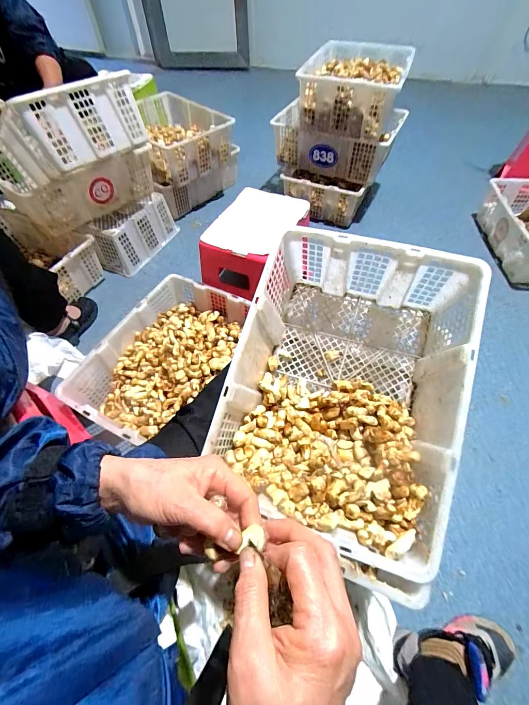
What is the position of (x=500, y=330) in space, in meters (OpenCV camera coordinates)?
(0.751, -0.070, 0.983)

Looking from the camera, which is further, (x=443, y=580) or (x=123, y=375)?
(x=123, y=375)

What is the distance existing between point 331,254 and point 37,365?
827mm

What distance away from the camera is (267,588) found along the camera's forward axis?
19.5cm

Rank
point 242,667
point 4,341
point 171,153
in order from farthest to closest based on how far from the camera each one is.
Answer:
point 171,153 > point 4,341 > point 242,667

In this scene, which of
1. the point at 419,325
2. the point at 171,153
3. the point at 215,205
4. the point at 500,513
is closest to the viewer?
the point at 419,325

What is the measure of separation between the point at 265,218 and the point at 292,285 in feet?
1.101

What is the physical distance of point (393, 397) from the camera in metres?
0.598

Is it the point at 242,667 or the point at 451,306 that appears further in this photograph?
the point at 451,306

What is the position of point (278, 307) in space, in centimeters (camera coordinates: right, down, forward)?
(2.8, -9.1, 62.2)

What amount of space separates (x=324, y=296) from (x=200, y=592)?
0.672m

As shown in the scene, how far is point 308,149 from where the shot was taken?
46.18 inches

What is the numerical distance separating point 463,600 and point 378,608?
0.187 m

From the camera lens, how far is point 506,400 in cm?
85.8

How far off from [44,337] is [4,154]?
59.1 centimetres

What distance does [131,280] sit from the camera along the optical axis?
3.819 feet

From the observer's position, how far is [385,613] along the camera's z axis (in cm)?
59.6

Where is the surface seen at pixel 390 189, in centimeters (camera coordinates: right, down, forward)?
(60.3, -78.1, 147.4)

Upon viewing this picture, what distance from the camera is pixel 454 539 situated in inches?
27.34

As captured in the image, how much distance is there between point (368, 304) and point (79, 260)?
0.909m

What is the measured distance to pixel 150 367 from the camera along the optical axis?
84.9 cm

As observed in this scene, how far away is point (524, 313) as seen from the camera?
1.020 metres

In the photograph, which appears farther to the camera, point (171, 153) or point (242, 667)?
point (171, 153)
